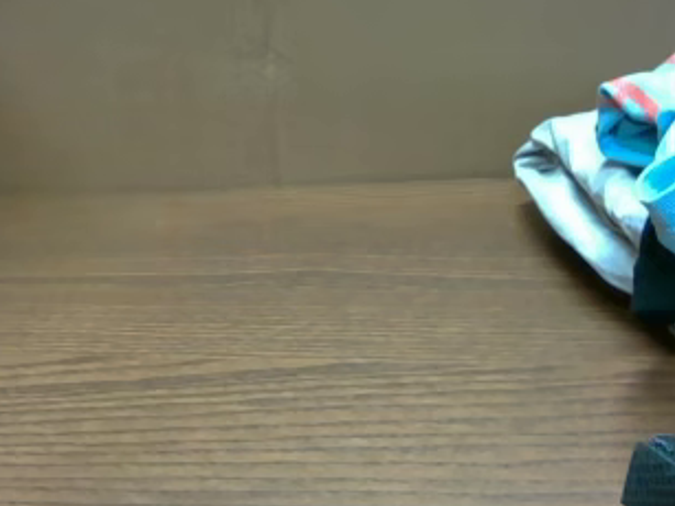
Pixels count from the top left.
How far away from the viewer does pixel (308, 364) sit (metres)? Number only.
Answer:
0.42
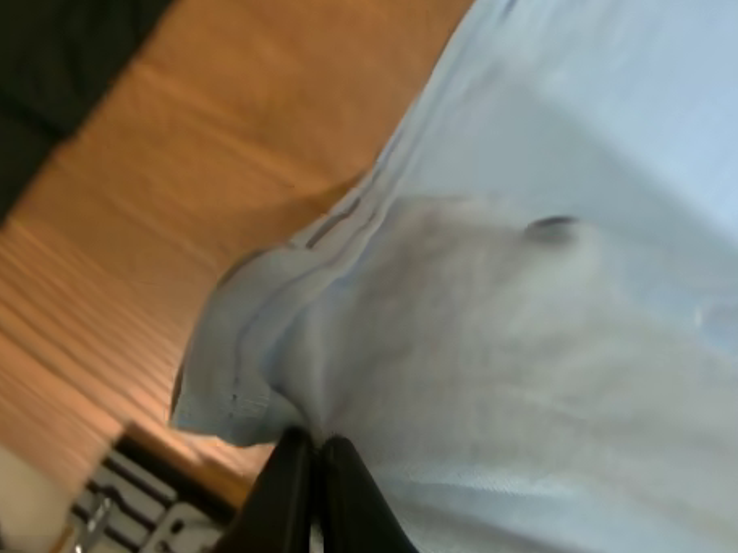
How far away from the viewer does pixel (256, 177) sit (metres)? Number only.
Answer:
0.30
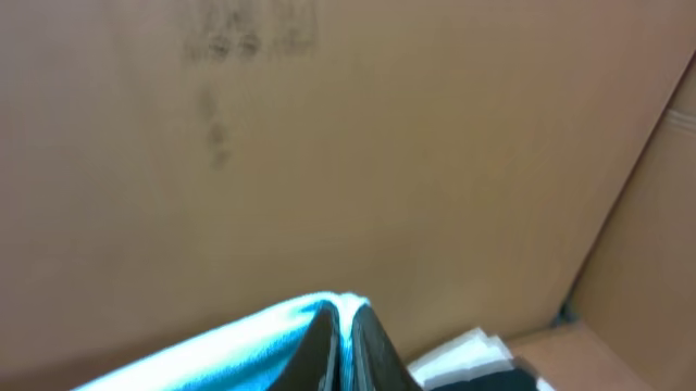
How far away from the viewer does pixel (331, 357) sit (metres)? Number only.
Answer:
0.07
